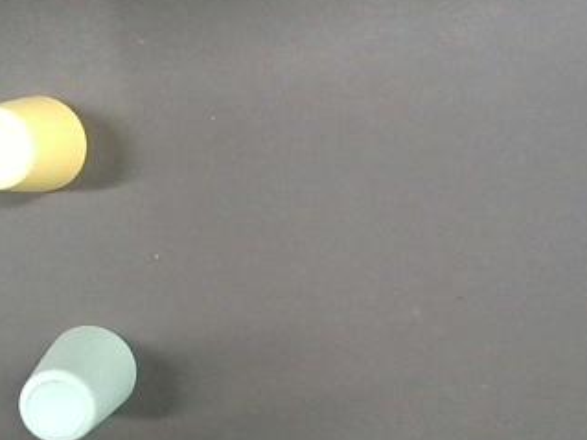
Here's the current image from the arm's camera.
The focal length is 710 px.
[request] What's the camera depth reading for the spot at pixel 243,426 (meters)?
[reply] 0.602 m
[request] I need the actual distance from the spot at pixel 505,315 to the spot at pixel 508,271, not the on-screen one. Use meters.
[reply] 0.037 m
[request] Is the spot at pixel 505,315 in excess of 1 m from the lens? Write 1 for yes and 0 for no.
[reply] 0
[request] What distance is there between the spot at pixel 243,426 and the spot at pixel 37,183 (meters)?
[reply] 0.261 m
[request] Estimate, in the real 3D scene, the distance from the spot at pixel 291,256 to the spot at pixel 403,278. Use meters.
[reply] 0.093 m
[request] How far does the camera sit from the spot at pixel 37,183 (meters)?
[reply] 0.521 m
